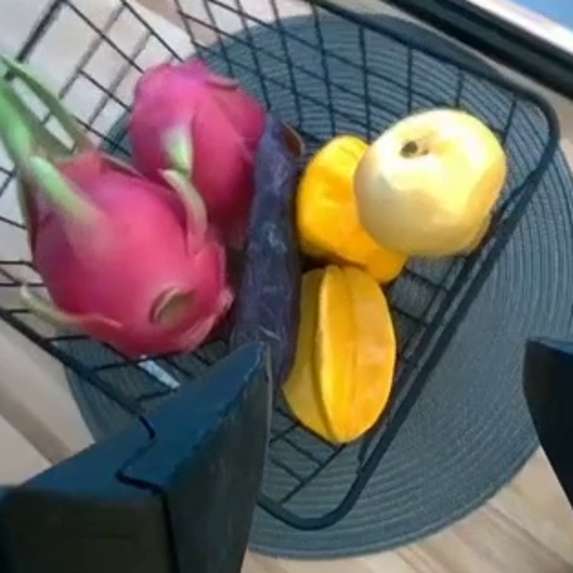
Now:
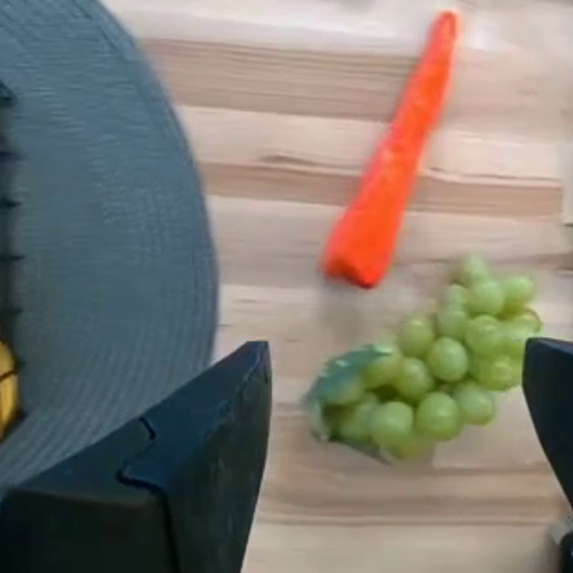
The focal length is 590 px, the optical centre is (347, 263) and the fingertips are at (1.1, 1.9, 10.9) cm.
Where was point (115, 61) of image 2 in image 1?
[567, 234]
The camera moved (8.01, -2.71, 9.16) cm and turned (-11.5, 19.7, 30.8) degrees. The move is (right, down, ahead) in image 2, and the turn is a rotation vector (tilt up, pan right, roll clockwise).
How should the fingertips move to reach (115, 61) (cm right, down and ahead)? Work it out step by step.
In image 1: (567, 234)
Lens distortion: small
Without the rotation = (567, 234) rotated by (11.5, -19.7, -30.8) degrees = (292, 66)
Parallax in x = 292 − 115 = 177 px
Pixels from centre = 292 − 347 = -55 px
Depth = (focal length × move right − pixels from centre × move ahead) ÷ parallax = (590 × 8.01 − (-55) × 9.16) ÷ 177 = (4725.9 − (-503.8)) ÷ 177 = 5229.7 ÷ 177 = 29.5 cm
Right of the camera = (x − centre x) × depth ÷ focal length = (115 − 347) × 29.5 ÷ 590 = -11.6 cm
Down from the camera = (y − centre y) × depth ÷ focal length = (61 − 263) × 29.5 ÷ 590 = -10.1 cm
From the fingertips = (right, down, depth) − fingertips = (-11.6, -10.1, 29.5) − (1.1, 1.9, 10.9) = (-12.7, -12.0, 18.6) cm
Between the fingers? no
